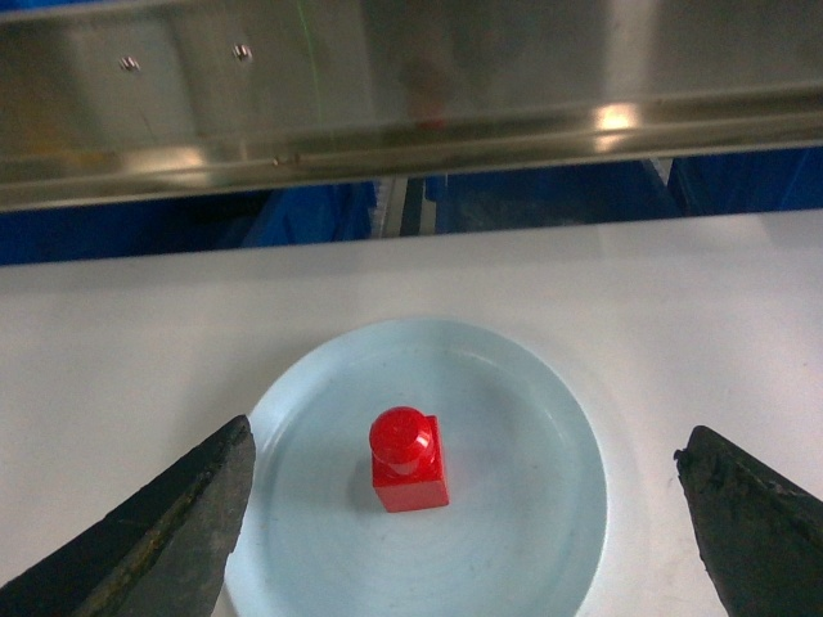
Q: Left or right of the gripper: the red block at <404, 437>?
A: Left for the red block at <404, 437>.
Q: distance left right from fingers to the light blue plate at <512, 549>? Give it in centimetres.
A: Probably 3.3 cm right.
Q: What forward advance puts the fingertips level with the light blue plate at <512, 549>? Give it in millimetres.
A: 78 mm forward.
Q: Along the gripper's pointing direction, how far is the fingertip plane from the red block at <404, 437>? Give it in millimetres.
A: Estimated 90 mm.
